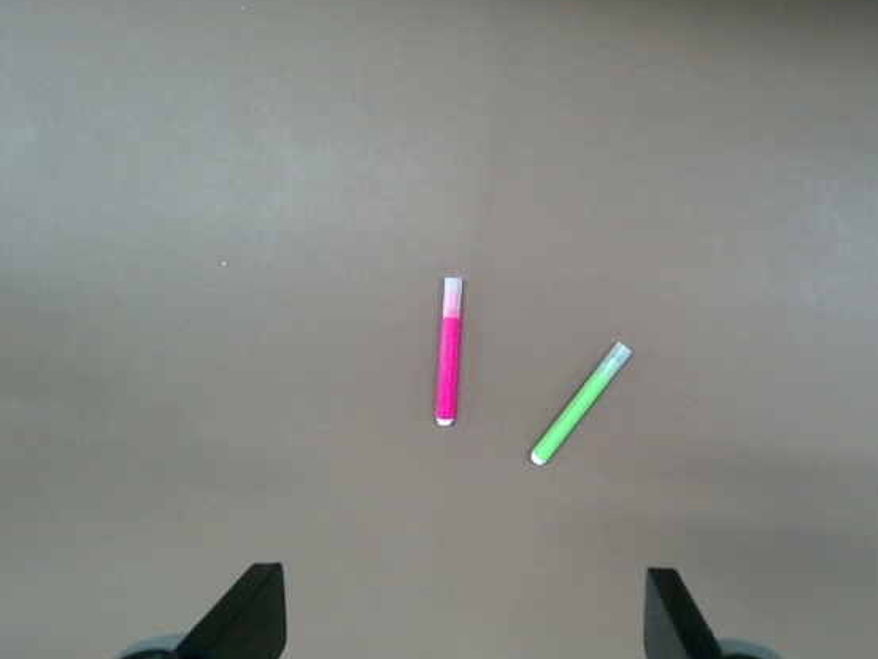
### If the green pen near (615, 358) tows the pink pen near (446, 400) behind it, which way is the pair heading in the image, right or left? Format: JSON
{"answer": "right"}

### If the photo were mistakenly rotated 180 degrees and then flipped left-to-right, which side of centre would the green pen near (615, 358) be on, left or right? Format: JSON
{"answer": "right"}

